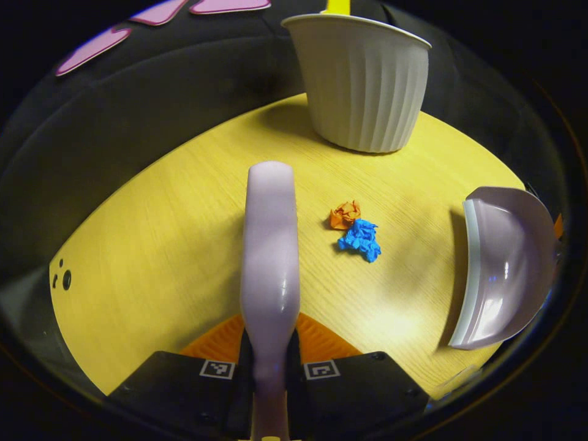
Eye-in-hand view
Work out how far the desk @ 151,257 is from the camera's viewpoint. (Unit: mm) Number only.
171
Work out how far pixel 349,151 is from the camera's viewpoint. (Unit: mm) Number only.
243
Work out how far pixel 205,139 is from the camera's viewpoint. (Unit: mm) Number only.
278
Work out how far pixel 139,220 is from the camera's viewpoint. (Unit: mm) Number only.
198
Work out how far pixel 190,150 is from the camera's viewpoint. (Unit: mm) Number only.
265
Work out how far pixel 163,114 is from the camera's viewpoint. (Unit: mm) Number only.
211
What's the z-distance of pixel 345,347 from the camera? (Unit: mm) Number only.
84
